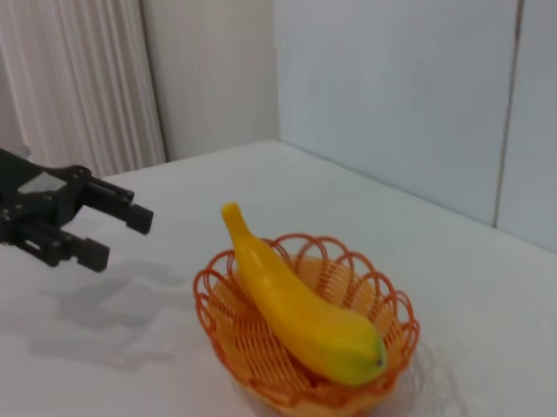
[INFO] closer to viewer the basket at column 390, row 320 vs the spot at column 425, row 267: basket at column 390, row 320
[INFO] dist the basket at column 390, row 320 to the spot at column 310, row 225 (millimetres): 228
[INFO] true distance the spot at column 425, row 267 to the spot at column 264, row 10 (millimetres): 647
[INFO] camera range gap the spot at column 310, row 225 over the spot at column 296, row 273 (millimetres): 145
